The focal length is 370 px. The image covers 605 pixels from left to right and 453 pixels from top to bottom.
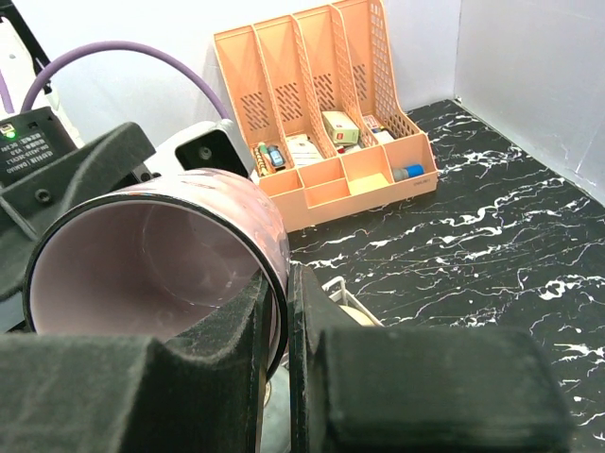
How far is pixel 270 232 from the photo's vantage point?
141 mm

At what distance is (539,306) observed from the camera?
490 mm

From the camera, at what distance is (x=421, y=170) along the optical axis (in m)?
0.702

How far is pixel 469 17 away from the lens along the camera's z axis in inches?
31.87

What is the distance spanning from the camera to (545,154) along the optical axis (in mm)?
699

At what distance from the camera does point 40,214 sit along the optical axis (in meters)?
0.182

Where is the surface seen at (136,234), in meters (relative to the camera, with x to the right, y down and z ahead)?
(-0.073, 0.002, 0.163)

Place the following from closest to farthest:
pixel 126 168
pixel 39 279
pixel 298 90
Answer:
pixel 39 279 < pixel 126 168 < pixel 298 90

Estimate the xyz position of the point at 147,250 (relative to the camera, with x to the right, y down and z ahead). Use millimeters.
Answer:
(-71, 9, 169)

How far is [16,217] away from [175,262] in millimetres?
76

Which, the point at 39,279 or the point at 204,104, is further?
the point at 204,104

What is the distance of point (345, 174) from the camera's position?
65.9 cm

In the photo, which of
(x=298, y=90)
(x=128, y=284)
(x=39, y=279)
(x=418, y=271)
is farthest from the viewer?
(x=298, y=90)

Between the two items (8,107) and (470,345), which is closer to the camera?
(470,345)

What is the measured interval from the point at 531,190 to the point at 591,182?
9.1 cm

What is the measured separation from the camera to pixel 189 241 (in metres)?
0.178

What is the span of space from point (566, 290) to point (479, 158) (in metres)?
0.328

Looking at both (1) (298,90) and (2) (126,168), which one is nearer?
(2) (126,168)

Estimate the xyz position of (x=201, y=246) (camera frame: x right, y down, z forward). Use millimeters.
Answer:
(-49, 8, 179)

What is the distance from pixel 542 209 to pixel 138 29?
799 millimetres

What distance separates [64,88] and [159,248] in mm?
761

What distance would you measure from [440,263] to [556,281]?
6.04 inches

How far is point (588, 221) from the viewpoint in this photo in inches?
22.74
